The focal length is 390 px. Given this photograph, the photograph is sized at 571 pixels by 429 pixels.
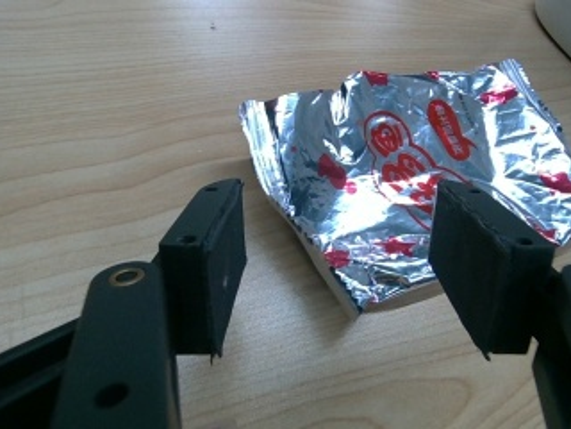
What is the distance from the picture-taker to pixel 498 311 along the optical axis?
0.076 meters

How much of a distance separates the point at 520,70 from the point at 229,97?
0.506ft

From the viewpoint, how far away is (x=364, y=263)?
138 millimetres

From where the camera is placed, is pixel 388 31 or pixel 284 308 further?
pixel 388 31

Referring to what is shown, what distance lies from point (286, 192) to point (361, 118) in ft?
0.177

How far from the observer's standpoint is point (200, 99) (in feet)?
0.615

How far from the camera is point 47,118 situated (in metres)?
0.168

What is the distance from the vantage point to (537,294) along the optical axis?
0.073m

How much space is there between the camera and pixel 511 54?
25.4 centimetres

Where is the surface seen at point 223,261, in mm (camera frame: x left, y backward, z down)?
(14, -88, 11)

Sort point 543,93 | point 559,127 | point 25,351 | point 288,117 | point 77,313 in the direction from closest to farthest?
1. point 25,351
2. point 77,313
3. point 288,117
4. point 559,127
5. point 543,93

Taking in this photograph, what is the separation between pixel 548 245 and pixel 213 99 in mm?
157

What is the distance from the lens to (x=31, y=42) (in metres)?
0.191

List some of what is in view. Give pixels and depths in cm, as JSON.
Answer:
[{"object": "packet", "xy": [418, 168], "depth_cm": 16.9}]

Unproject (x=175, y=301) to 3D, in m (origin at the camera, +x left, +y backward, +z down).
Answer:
(0.022, -0.079, 0.017)

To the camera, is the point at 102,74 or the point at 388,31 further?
the point at 388,31

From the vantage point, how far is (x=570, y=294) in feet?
0.210

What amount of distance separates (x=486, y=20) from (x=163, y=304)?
30.9 cm
